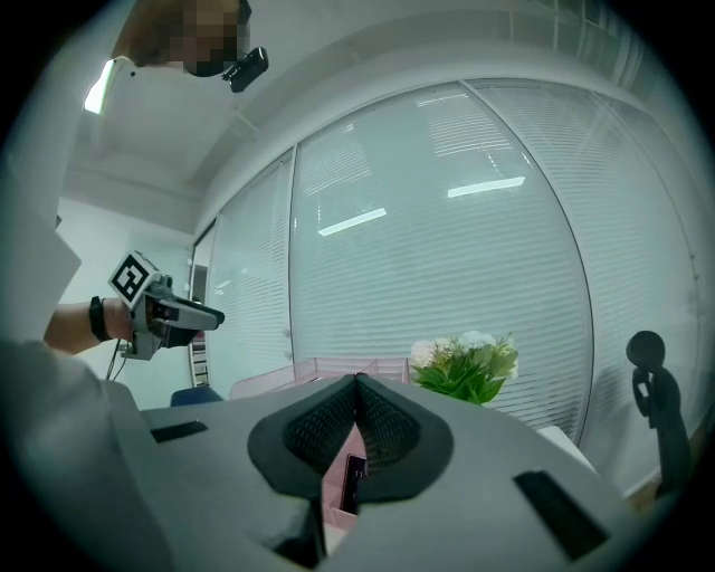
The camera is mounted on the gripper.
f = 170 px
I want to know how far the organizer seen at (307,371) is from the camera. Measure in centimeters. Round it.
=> 52 cm
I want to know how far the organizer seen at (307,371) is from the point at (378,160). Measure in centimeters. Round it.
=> 88 cm
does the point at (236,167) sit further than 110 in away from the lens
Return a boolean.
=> false
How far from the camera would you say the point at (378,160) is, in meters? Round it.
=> 0.63 m
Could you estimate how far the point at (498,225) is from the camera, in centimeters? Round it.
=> 40 cm
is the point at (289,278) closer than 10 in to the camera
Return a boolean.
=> false
